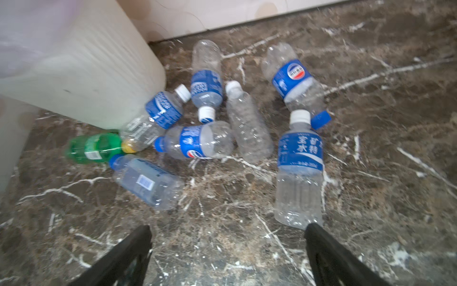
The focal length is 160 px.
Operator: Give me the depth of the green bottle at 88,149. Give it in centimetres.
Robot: 33.2 centimetres.
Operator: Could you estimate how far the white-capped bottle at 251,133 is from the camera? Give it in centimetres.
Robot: 25.8 centimetres.
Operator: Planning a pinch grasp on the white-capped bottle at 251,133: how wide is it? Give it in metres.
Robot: 0.053 metres.
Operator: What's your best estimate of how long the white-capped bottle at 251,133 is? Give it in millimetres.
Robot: 161 millimetres.
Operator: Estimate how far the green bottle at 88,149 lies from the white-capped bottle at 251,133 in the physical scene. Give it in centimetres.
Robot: 33.9 centimetres.
